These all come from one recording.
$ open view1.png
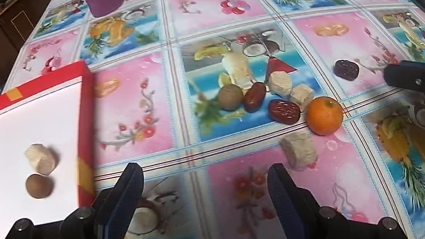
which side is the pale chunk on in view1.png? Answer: left
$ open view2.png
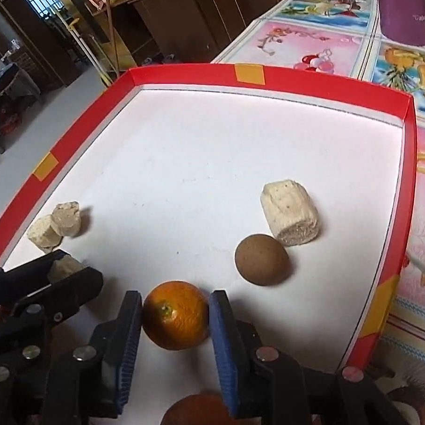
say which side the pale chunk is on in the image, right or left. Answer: right
